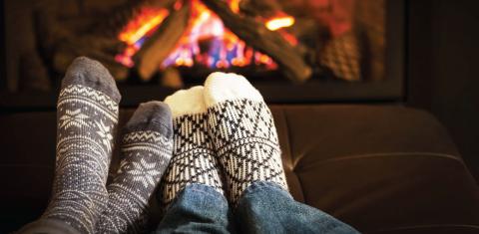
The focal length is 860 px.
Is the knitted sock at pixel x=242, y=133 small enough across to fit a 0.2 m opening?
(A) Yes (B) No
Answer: A
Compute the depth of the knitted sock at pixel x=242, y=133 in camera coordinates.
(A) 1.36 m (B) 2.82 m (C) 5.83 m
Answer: A
